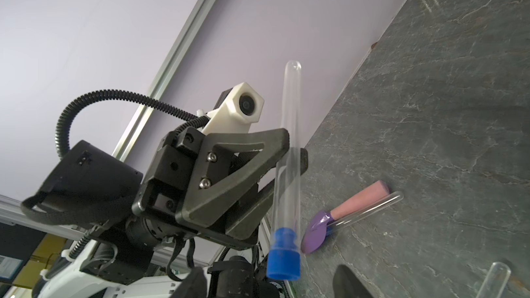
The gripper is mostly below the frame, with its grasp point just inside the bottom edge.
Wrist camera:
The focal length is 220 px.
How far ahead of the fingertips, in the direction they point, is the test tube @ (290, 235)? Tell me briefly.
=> Approx. 1.6 cm.
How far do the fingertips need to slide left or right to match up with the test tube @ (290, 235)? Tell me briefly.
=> Approximately 1.0 cm right.
